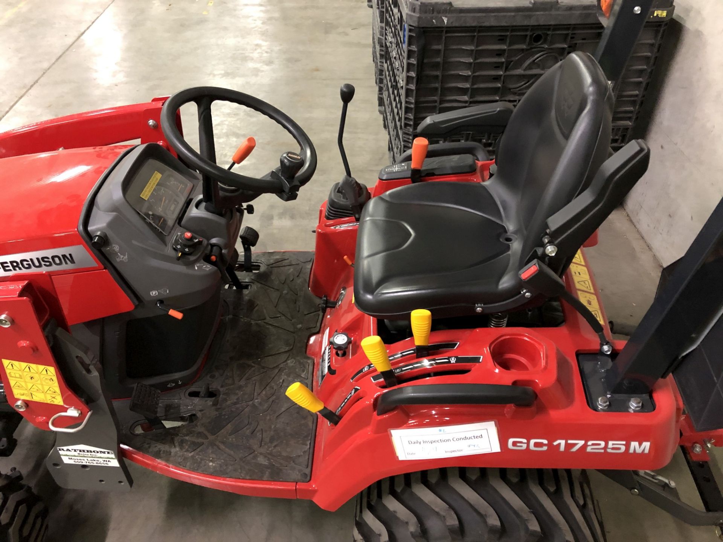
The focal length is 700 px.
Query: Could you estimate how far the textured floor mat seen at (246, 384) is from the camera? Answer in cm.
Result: 179 centimetres
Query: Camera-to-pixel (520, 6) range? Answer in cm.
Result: 218 centimetres
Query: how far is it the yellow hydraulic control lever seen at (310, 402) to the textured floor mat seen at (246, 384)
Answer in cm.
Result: 42 centimetres
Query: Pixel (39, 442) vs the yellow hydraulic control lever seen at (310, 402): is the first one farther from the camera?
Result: yes
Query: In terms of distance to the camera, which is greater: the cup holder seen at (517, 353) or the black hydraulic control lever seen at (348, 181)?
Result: the black hydraulic control lever
